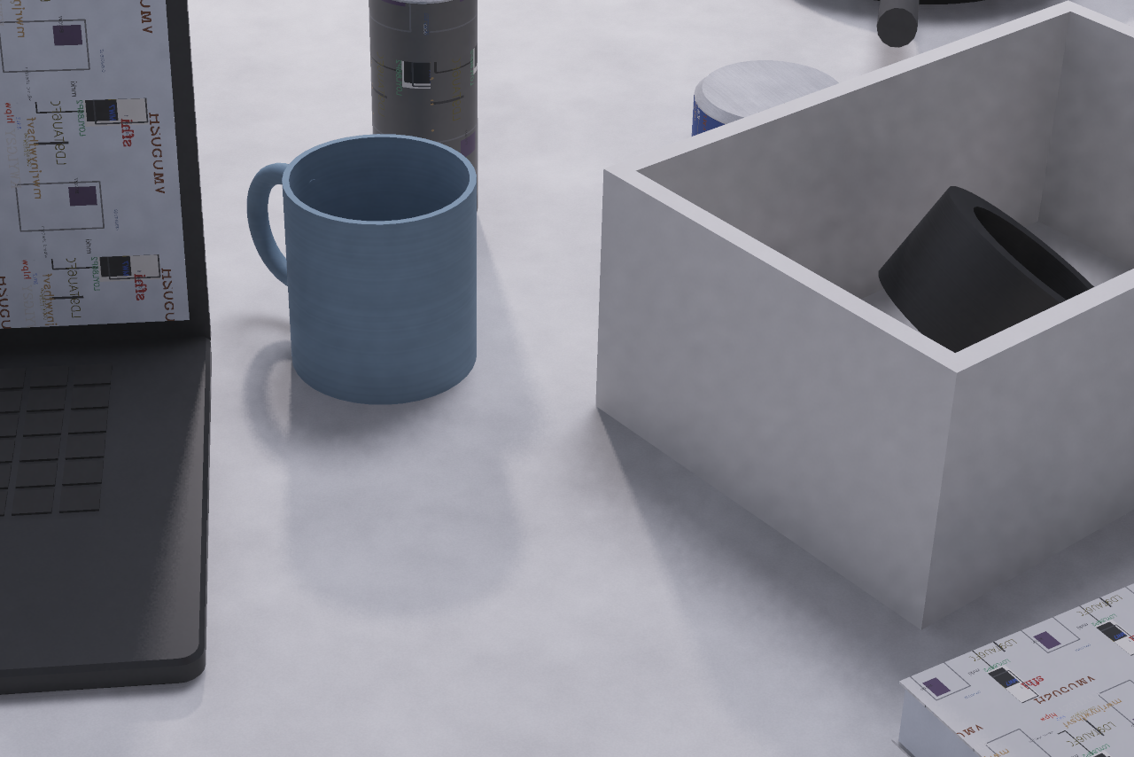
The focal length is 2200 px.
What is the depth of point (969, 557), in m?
0.865
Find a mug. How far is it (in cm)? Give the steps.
Position in the image: (376, 277)
Opposite edges: (361, 135), (361, 402)
Size in pixels = 402 − 135 = 267 px
True size ≈ 12.4 cm
Depth = focal length × true size / size in pixels = 2200 × 12.4 / 267 = 102.2 cm
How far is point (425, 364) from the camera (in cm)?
98.7
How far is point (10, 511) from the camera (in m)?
0.898
